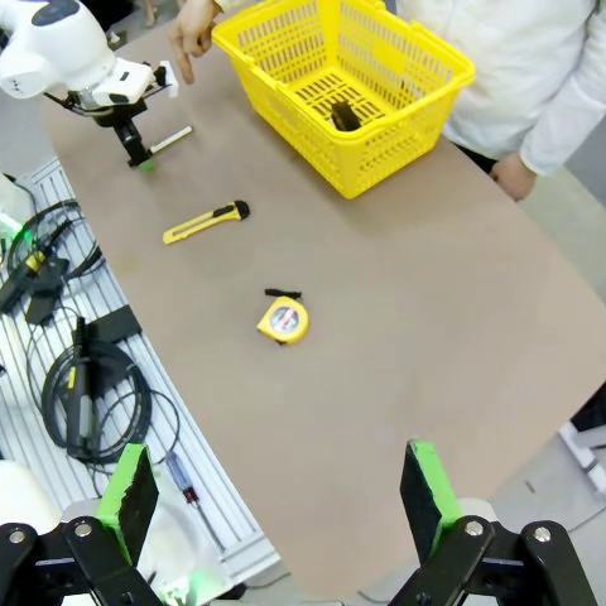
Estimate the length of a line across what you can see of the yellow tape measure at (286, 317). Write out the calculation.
True size ≈ 5.9 cm
Edge pixels: (266, 314), (308, 321)
Size in the image = √((308 - 266)² + (321 - 314)²) = 43 px
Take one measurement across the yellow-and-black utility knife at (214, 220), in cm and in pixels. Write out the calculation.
True size ≈ 14.4 cm
Edge pixels: (163, 241), (247, 207)
Size in the image = √((247 - 163)² + (241 - 207)²) = 91 px
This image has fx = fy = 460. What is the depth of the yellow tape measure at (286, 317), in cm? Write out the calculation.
Depth = focal length · true size / size in the image = 460 · 5.9 / 43 = 63.1 cm
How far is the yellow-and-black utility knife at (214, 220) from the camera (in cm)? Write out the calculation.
Depth = focal length · true size / size in the image = 460 · 14.4 / 91 = 72.8 cm
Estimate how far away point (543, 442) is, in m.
0.528
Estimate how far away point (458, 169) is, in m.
0.689
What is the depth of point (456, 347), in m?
0.592
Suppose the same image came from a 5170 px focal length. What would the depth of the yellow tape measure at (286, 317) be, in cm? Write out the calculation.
Depth = focal length · true size / size in the image = 5170 · 5.9 / 43 = 709.4 cm
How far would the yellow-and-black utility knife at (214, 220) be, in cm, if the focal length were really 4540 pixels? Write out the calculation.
Depth = focal length · true size / size in the image = 4540 · 14.4 / 91 = 718.4 cm
